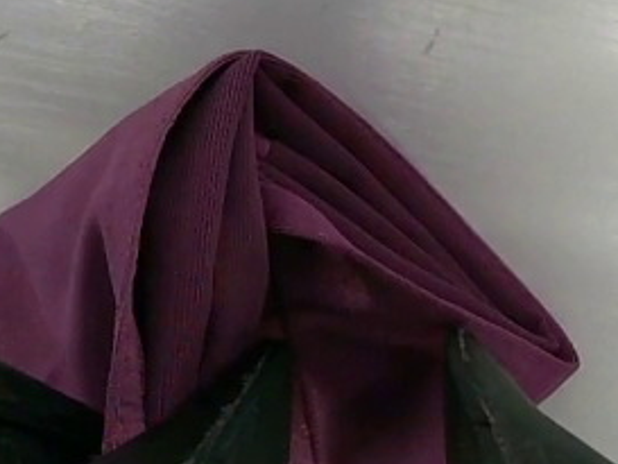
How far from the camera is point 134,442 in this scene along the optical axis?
0.10 m

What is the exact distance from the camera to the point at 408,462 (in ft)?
0.52

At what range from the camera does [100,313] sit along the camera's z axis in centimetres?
13.7

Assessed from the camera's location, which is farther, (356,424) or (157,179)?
(356,424)

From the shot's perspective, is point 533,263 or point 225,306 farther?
point 533,263

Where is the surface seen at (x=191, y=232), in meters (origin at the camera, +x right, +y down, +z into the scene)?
(-0.017, 0.000, 0.133)

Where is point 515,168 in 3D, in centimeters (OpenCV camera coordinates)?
(3.9, -1.2, 16.5)

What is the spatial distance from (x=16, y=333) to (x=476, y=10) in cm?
10.2

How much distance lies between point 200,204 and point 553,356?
72 millimetres

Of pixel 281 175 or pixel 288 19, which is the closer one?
pixel 281 175

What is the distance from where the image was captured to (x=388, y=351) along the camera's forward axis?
15.2 centimetres

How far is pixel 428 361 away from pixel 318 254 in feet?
0.09

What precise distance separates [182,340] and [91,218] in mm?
25

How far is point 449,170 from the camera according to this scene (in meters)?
0.17

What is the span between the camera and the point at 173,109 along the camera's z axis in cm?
14.1

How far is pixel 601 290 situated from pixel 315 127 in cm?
6.2

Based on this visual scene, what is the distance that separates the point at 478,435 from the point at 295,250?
0.177 feet

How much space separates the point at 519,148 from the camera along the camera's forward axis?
16.4 cm

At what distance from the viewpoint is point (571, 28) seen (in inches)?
6.15

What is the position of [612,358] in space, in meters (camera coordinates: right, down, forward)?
(0.058, 0.024, 0.167)

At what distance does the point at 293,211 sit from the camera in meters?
0.14
